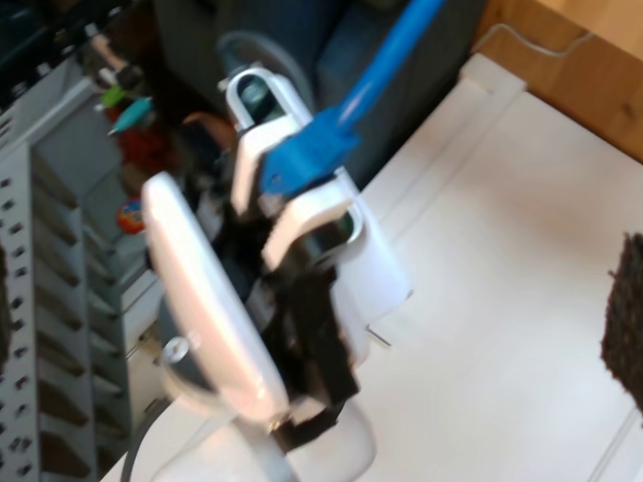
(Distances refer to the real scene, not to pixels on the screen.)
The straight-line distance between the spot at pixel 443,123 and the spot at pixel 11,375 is 2.19 meters.
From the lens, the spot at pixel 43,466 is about 2.71 meters away.
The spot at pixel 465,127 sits 1.85 meters from the camera.
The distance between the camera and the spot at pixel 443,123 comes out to 1.86 meters.
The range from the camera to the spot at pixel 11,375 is 2.81 meters.
